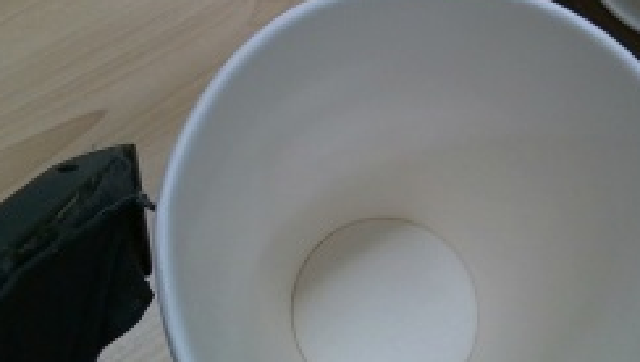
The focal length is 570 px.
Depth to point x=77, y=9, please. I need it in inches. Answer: 8.8 inches.
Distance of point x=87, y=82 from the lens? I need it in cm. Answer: 21.3 centimetres.
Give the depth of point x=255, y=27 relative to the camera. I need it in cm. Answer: 22.2 centimetres.
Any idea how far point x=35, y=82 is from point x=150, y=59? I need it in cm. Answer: 4.1 centimetres.
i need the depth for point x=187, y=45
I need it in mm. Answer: 219 millimetres.
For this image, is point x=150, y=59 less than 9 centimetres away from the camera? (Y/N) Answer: N.
